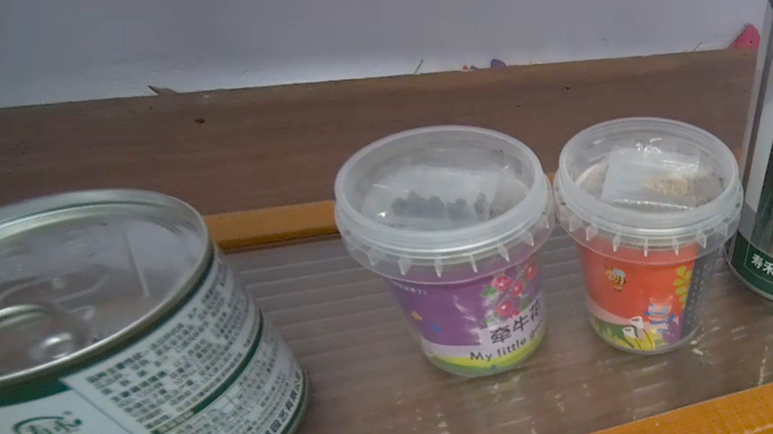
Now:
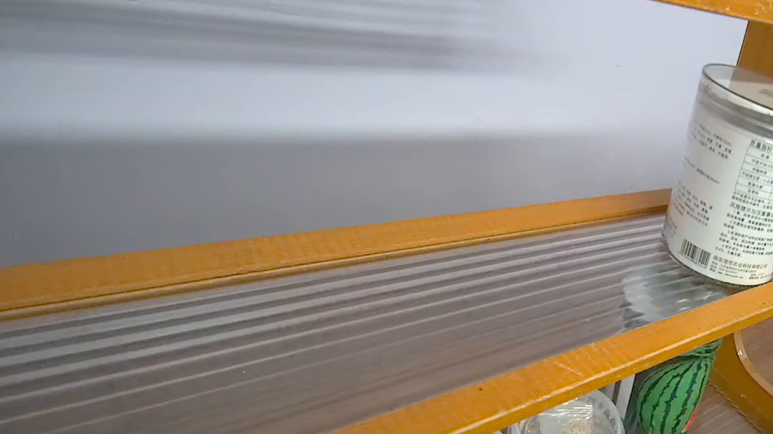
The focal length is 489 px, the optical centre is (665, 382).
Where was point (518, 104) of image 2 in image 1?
out of view
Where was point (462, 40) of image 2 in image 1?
out of view
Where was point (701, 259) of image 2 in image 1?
out of view
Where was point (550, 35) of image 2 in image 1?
out of view
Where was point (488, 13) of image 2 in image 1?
out of view
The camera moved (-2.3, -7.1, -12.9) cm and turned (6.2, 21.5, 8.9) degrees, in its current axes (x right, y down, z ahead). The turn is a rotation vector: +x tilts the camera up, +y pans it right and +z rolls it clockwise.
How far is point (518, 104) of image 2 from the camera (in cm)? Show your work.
Same point in image 1: out of view, so can't triangulate
Estimated depth ≈ 52.4 cm
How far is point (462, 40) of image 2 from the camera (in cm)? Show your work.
Same point in image 1: out of view, so can't triangulate
Estimated depth ≈ 45.5 cm
